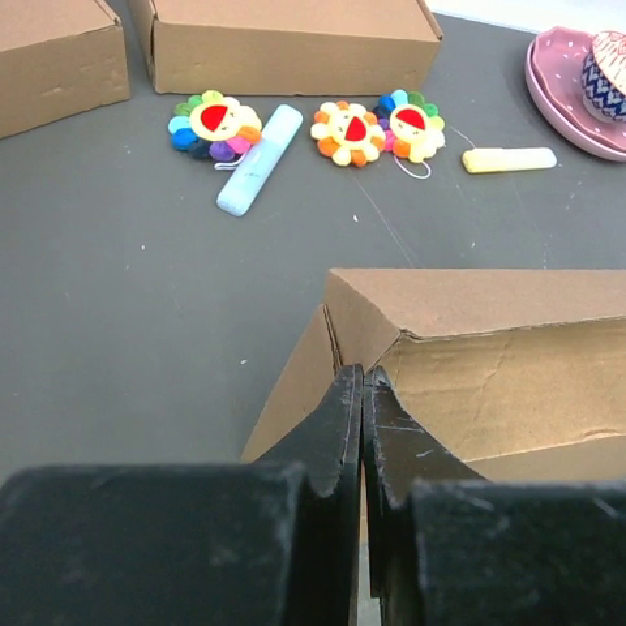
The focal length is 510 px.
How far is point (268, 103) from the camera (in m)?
0.449
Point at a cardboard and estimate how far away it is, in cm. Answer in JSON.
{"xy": [543, 374], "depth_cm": 19.3}
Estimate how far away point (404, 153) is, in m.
0.473
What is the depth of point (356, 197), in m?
0.437
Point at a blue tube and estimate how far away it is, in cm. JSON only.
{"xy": [247, 179], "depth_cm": 38.8}
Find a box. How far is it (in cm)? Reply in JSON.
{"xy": [251, 46], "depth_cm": 40.4}
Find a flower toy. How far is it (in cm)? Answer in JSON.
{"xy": [348, 133], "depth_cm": 44.1}
